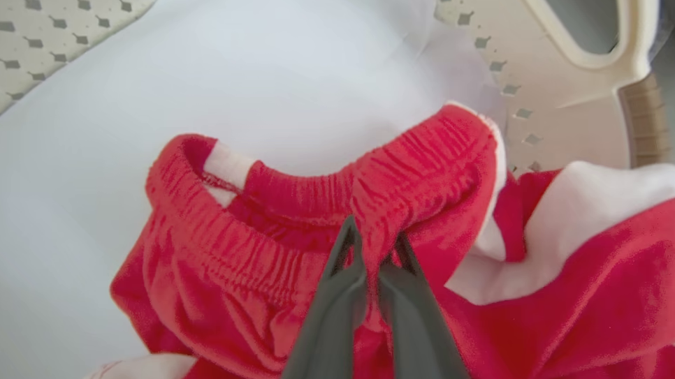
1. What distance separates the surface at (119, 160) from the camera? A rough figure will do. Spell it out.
seventeen centimetres
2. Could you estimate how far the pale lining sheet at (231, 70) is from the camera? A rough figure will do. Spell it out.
sixteen centimetres
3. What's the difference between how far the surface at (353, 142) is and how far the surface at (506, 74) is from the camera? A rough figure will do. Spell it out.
four centimetres
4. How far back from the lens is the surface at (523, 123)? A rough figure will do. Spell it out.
sixteen centimetres
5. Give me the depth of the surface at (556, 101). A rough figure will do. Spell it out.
fourteen centimetres
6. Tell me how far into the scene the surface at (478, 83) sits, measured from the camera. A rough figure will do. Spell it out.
seventeen centimetres
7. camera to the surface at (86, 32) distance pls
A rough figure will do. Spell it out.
thirteen centimetres
